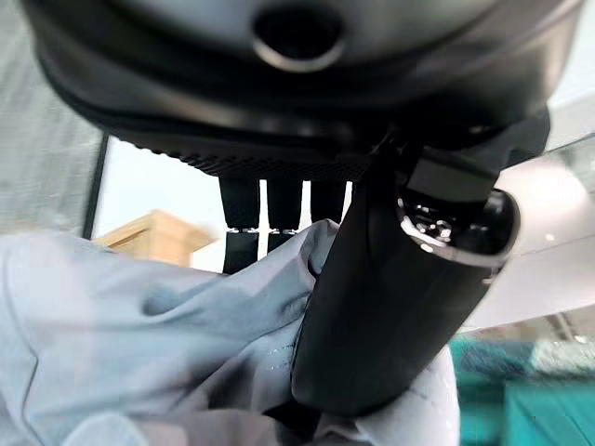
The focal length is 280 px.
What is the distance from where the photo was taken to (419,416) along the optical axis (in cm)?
7.8

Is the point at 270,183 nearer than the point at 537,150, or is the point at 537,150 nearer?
the point at 537,150

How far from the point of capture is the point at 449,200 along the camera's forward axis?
63mm

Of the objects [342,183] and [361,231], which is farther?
[342,183]

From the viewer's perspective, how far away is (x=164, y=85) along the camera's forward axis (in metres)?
0.052

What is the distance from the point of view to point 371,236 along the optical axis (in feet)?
0.204

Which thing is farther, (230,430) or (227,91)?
(230,430)

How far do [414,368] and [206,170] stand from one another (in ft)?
0.271

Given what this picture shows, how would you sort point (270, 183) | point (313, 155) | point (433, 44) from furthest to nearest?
point (270, 183) → point (313, 155) → point (433, 44)

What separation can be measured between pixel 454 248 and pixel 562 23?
0.132ft

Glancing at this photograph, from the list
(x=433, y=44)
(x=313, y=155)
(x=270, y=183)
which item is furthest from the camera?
(x=270, y=183)

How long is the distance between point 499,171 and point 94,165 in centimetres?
99.4

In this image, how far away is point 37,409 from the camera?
0.381ft

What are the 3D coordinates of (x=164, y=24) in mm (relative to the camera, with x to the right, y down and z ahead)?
(-22, -31, 42)

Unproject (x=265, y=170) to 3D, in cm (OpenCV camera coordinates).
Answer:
(-1.3, -1.9, 8.2)

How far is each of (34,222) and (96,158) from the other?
0.242 metres

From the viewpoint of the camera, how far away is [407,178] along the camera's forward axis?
6.3 centimetres

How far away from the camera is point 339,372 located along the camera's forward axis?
0.080 metres

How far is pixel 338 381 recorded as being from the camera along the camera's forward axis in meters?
0.081

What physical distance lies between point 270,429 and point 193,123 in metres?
0.091

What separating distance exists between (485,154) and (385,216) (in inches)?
0.99

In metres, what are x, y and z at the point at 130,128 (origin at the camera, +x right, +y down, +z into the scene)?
(-0.039, -0.023, 0.062)

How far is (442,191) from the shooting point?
63mm
